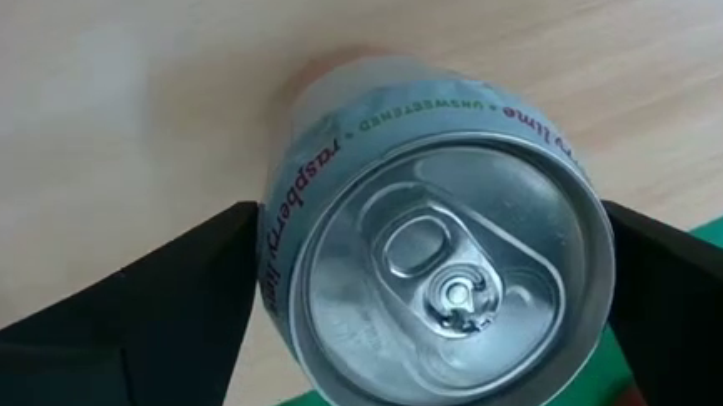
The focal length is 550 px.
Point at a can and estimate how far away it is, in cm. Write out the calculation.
Location: (438, 238)
Edges: (264, 207), (608, 307)
Span in the image = √((608 − 264)² + (307 − 207)²) = 358 px
Actual span ≈ 6.2 cm
Distance from the camera = focal length × actual span ÷ span in the image = 550 × 6.2 ÷ 358 = 9.5 cm
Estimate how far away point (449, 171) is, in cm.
8.8
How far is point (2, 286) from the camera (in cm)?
19.5
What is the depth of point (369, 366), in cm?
9.2
